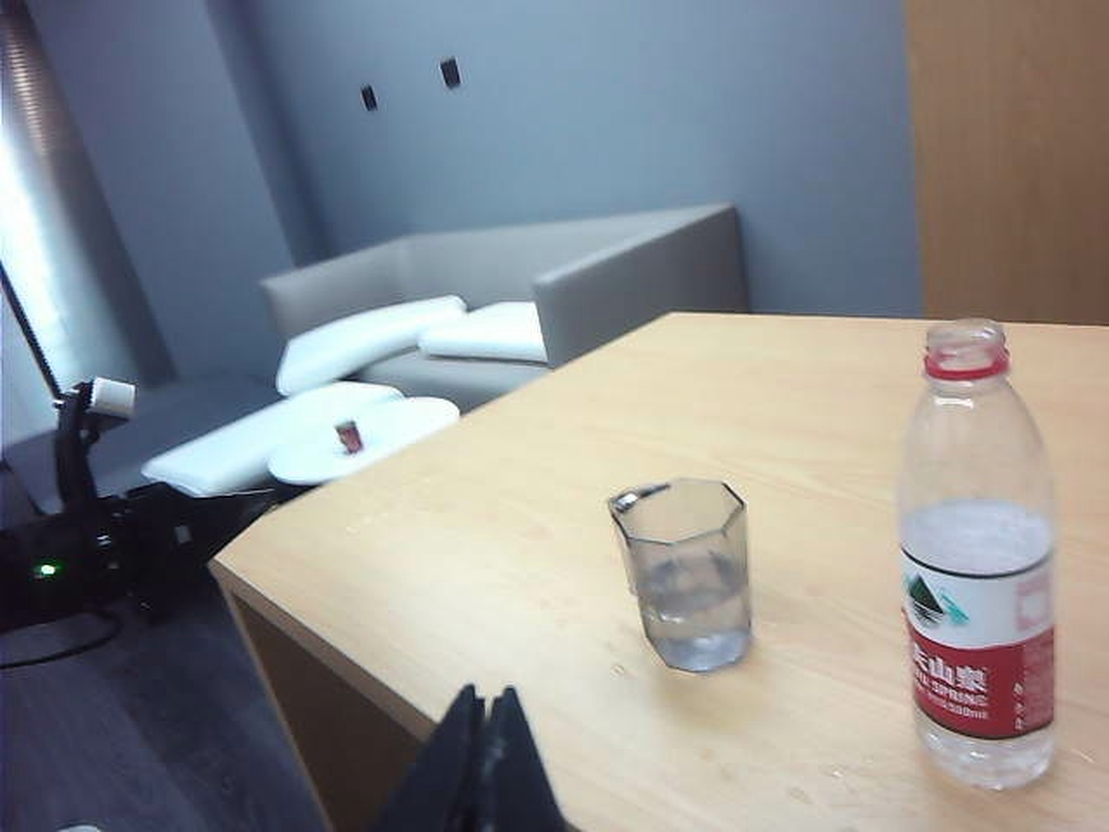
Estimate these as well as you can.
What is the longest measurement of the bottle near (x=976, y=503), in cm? It measures roughly 22.5 cm.
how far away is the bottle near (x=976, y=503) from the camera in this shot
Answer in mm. 332 mm from the camera.
